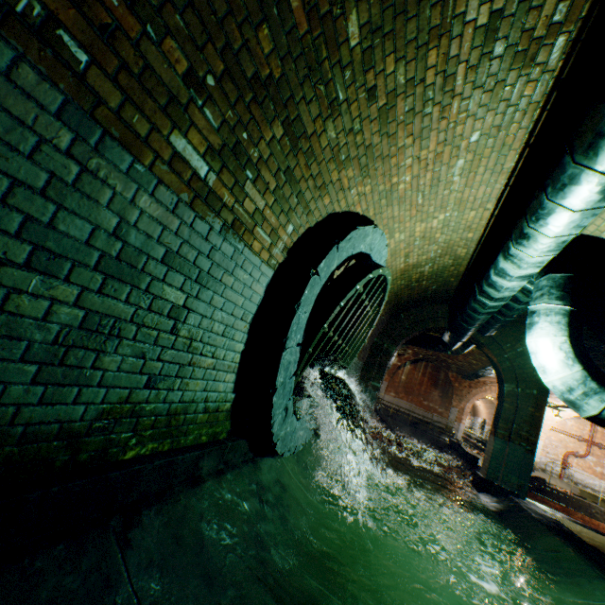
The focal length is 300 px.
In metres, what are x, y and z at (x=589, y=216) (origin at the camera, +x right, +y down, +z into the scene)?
(2.75, -0.82, 2.90)

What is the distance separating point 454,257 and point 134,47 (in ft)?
20.7

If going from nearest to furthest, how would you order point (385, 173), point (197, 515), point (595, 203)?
1. point (197, 515)
2. point (595, 203)
3. point (385, 173)

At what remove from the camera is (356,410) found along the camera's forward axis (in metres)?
9.20

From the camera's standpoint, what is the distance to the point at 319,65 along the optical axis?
2133 mm

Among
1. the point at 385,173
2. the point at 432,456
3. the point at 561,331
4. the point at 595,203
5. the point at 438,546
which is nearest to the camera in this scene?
the point at 595,203

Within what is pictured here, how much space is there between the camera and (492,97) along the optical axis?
2963mm

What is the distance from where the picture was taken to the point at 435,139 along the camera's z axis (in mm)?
3354

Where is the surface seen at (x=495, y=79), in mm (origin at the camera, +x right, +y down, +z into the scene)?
(1786, -2057, 2795)

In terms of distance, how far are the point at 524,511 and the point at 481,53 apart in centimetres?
814

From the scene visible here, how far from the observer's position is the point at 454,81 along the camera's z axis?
277 centimetres

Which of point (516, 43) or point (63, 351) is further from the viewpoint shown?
point (516, 43)

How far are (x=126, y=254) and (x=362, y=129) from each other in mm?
2400

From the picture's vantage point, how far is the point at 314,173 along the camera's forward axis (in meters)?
2.80

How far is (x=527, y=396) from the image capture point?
801cm

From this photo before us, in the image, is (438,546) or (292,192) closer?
(292,192)

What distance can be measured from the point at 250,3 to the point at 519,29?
225 cm

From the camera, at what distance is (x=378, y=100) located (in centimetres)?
268

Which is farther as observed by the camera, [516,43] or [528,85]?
[528,85]

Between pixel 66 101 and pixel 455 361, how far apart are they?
65.3 ft

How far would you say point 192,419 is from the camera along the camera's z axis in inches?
95.5

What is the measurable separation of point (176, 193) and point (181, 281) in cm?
53

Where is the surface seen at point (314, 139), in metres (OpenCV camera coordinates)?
(0.10, -1.37, 2.54)
